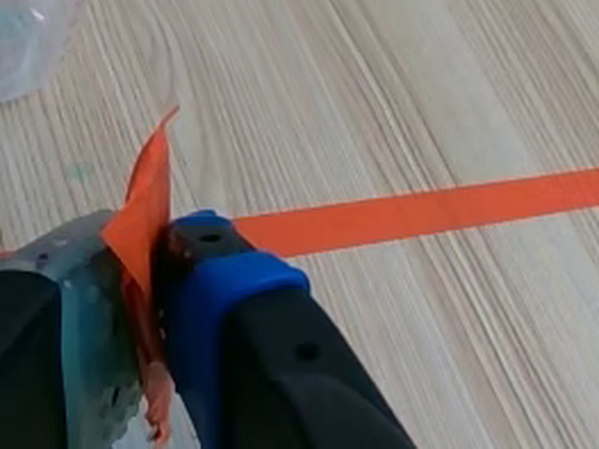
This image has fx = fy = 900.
Depth comparison of pixel x=206, y=384 and pixel x=178, y=162: the farther is pixel x=178, y=162.
In camera coordinates, pixel x=288, y=245 has a depth of 0.35 metres.
The z-distance from the camera to pixel x=192, y=331 is 0.11 metres.
The camera depth at pixel x=588, y=336 is 0.38 metres.
The range from the camera to pixel x=411, y=292 is 0.36 metres.
